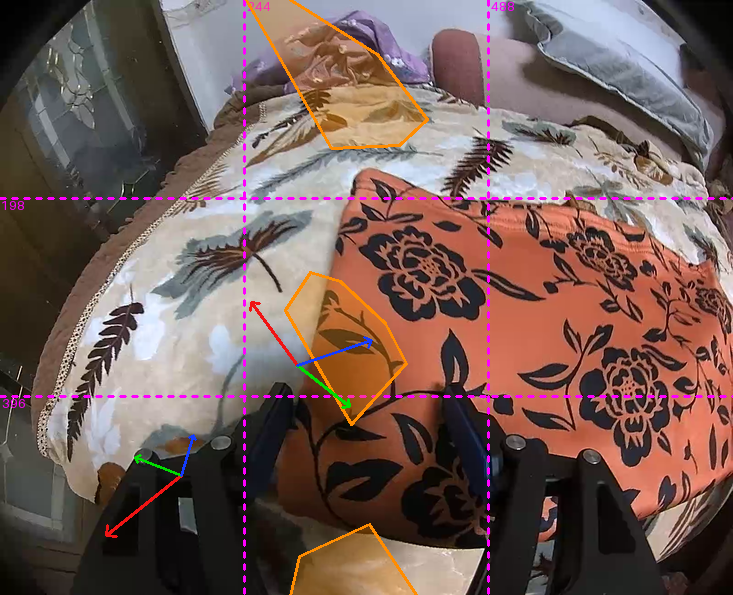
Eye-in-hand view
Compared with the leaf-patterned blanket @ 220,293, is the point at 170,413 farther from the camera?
no
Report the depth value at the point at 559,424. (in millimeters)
103 mm
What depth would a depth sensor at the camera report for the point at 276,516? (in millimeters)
116 mm
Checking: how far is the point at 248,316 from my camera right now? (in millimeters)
186 mm
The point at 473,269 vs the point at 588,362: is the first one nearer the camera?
no
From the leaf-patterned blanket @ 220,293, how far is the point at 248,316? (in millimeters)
35 mm
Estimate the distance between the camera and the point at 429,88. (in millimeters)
422 mm
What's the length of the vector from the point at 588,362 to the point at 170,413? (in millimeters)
264 mm
